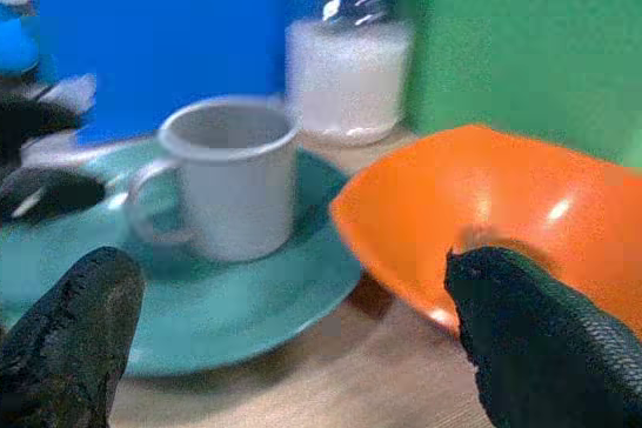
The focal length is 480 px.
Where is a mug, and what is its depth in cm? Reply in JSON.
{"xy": [238, 196], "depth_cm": 27.1}
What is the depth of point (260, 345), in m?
0.218
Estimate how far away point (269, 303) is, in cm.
26.8
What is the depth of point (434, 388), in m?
0.234
